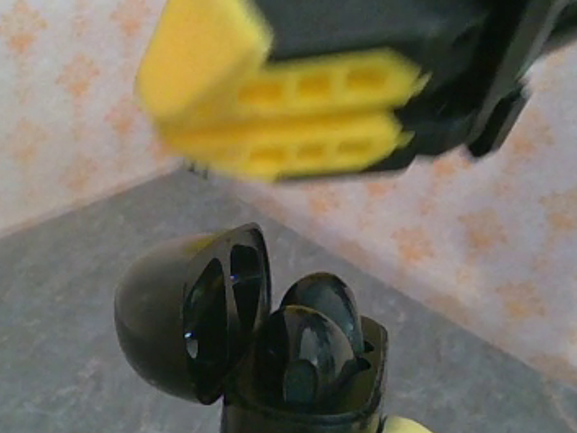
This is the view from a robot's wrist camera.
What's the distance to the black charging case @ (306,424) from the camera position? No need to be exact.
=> Depth: 7 cm.
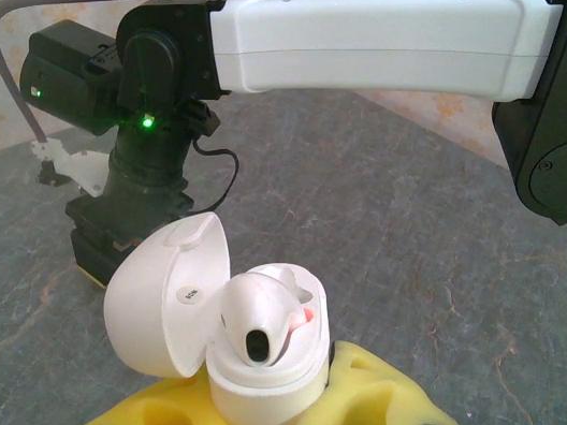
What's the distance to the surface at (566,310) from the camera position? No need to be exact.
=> Depth: 48 cm.
